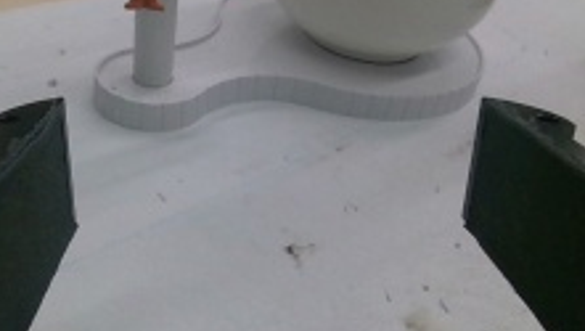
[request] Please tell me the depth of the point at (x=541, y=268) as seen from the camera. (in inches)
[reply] 3.7
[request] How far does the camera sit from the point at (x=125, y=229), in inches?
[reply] 8.6
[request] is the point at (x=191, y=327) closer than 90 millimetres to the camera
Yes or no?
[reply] no
